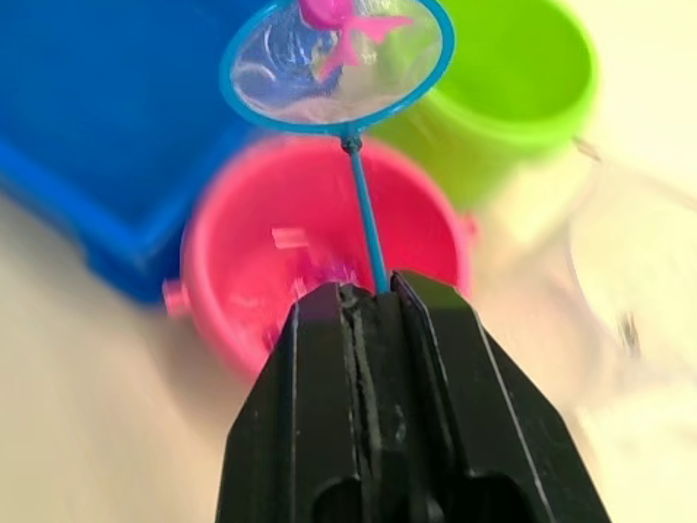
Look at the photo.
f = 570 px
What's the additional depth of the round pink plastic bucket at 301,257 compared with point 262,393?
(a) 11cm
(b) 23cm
(b)
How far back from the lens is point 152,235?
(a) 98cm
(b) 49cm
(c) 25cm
(c)
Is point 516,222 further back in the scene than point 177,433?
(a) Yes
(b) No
(a)
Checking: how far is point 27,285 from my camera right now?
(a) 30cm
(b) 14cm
(a)
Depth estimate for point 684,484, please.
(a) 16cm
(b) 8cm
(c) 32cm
(c)
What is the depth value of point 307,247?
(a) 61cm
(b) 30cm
(b)
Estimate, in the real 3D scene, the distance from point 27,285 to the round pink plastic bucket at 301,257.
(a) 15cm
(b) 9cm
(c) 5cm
(a)
